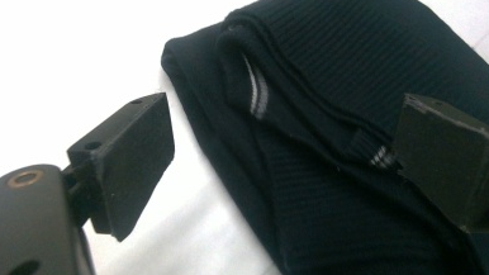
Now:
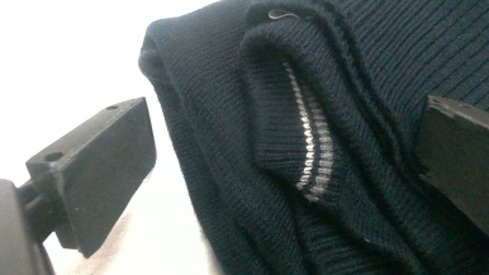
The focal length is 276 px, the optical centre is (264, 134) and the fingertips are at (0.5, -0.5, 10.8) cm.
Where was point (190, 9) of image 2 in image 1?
[191, 31]
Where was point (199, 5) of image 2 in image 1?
[194, 29]
